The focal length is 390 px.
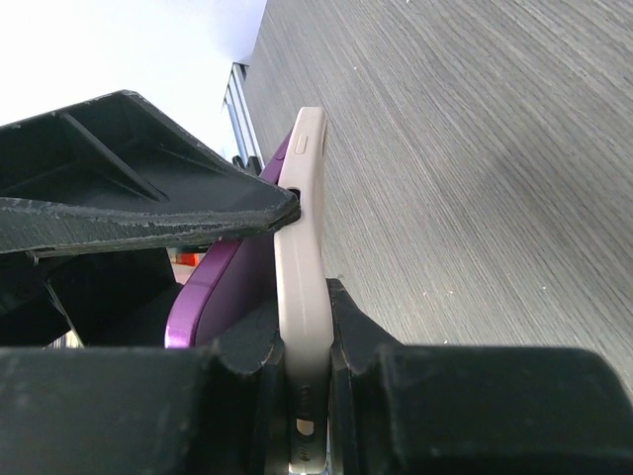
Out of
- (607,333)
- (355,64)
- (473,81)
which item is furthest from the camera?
(355,64)

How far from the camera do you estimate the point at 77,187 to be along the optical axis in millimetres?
122

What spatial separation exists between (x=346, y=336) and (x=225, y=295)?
3.9 cm

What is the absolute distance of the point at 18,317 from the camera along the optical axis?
14.7cm

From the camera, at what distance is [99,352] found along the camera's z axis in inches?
1.32

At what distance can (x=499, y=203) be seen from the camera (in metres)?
0.21

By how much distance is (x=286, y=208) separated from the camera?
0.378 ft

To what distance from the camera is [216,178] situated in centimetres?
12.5

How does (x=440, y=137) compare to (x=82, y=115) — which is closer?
(x=82, y=115)

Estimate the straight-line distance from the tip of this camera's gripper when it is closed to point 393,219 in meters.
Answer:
0.16

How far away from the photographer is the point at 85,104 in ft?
0.41

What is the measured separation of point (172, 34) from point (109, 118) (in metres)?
0.57

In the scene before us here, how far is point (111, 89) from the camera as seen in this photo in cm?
64.9

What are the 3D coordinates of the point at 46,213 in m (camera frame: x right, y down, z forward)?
(-0.072, -0.006, 0.101)

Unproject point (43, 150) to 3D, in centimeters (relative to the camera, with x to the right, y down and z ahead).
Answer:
(-8.6, -2.7, 12.0)

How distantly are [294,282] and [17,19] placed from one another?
67.1cm

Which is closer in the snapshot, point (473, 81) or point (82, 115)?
point (82, 115)

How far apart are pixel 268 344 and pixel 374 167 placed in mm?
253

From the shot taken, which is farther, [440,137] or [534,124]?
[440,137]

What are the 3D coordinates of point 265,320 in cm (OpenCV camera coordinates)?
(-1.3, 2.1, 9.6)

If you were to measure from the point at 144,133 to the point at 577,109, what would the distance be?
185mm

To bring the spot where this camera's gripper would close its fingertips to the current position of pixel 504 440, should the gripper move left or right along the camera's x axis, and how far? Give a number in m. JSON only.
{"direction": "right", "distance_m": 0.017}

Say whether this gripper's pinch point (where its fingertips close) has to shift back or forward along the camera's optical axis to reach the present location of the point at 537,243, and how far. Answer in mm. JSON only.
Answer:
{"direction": "forward", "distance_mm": 43}

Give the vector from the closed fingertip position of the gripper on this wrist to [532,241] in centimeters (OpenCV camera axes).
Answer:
(11.2, -1.5, 4.6)

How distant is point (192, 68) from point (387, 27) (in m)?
0.47

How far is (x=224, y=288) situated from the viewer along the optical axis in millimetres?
105

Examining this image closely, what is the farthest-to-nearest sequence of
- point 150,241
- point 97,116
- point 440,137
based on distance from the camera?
point 440,137 > point 97,116 > point 150,241
